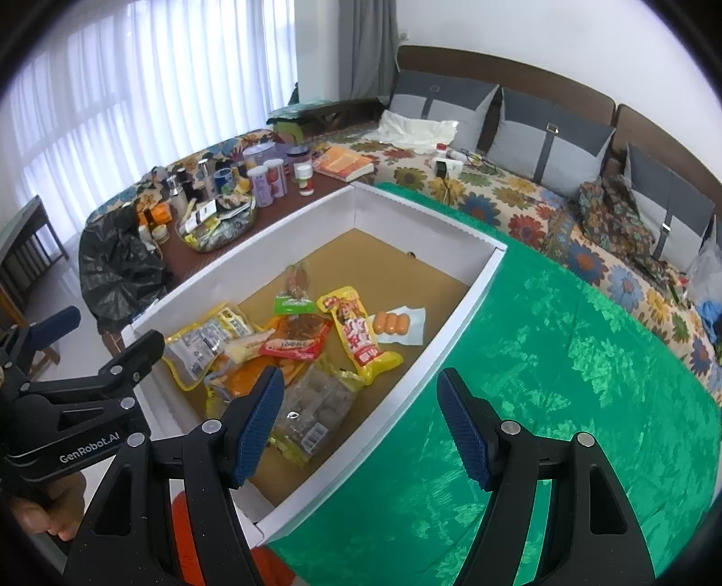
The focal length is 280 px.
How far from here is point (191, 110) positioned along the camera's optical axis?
181.4 cm

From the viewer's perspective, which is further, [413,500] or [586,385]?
[586,385]

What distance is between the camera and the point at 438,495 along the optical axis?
24.2 centimetres

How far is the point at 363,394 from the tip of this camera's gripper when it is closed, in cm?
22.2

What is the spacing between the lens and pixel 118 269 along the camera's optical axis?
18.63 inches

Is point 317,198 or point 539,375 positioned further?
point 317,198

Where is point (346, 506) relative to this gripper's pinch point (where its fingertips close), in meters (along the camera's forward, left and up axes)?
(0.109, 0.013, -0.187)

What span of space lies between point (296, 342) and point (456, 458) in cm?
24.4

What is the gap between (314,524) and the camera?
223mm

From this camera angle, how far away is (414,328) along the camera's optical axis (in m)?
0.39

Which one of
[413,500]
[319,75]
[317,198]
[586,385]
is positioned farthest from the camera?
[319,75]

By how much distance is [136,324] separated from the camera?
0.974ft

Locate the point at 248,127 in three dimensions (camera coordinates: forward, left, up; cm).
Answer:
(235.4, 113.3, 178.2)

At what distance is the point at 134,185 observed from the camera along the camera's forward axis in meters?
0.85

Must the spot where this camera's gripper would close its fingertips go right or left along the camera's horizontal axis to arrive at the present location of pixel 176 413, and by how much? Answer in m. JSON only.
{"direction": "left", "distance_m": 0.198}

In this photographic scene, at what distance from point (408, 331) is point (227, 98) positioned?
290.1 cm

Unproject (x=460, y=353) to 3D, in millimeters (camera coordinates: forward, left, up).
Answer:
(368, -146, -77)

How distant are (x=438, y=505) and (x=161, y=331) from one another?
42.5 centimetres

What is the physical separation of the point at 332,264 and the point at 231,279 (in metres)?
0.18

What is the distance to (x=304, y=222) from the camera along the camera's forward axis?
18.40 inches

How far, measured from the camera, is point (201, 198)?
0.79 metres

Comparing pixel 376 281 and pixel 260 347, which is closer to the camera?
pixel 260 347

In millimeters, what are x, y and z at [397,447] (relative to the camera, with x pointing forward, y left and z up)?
(284, -46, -171)

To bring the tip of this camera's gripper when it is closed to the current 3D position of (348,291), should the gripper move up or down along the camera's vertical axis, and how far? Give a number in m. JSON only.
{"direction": "up", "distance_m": 0.047}

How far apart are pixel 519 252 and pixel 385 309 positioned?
341 millimetres

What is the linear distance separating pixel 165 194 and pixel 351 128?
1.05 meters

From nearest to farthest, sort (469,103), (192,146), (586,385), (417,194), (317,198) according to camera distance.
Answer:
(586,385), (417,194), (317,198), (469,103), (192,146)
